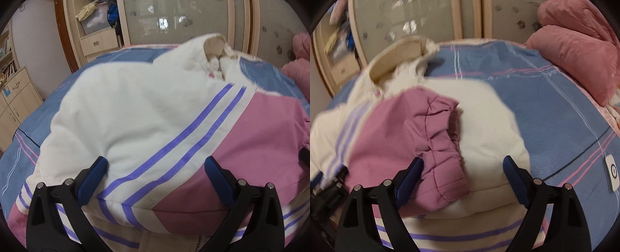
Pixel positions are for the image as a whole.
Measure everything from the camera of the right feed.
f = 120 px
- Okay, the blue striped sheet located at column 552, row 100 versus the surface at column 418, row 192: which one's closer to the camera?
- The surface at column 418, row 192 is nearer the lens.
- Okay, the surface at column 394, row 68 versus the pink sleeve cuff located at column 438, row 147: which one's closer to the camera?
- The pink sleeve cuff located at column 438, row 147 is nearer the lens.
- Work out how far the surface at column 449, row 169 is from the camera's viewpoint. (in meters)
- Roughly 0.091 meters from the viewpoint.
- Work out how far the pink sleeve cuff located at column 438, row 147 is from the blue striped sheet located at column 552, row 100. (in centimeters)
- Estimated: 29.6 centimeters.
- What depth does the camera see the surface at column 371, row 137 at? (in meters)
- The depth is 0.099 meters.
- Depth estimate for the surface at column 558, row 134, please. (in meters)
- 0.175 meters.
